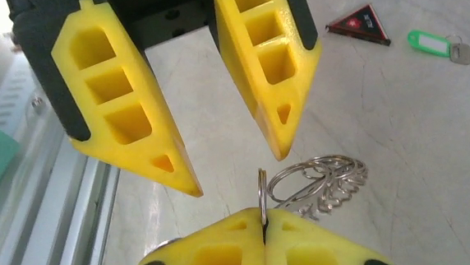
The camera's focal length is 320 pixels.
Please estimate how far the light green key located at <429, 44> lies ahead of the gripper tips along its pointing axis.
Moving straight along its axis, the tool tip reaches the level of the light green key located at <429, 44> after 25.4 cm.
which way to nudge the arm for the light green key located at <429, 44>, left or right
To center on the light green key located at <429, 44>, the arm must translate right.
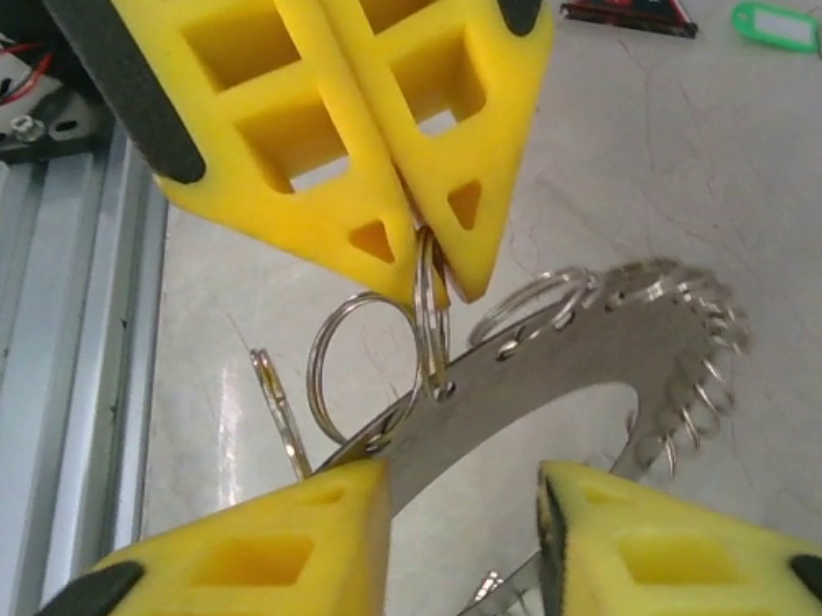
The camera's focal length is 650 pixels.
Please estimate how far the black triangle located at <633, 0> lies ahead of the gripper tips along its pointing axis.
Moving straight along its axis, the tool tip reaches the level of the black triangle located at <633, 0> after 29.0 cm.
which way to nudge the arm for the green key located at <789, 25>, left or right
To center on the green key located at <789, 25>, the arm must translate right.
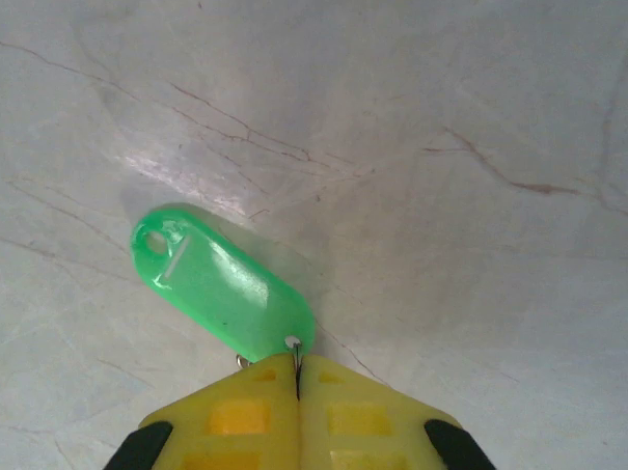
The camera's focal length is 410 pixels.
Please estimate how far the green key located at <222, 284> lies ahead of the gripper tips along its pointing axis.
Moving straight along its axis, the tool tip reaches the level of the green key located at <222, 284> after 1.2 cm.
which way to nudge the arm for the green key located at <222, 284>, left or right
To center on the green key located at <222, 284>, the arm must translate left.
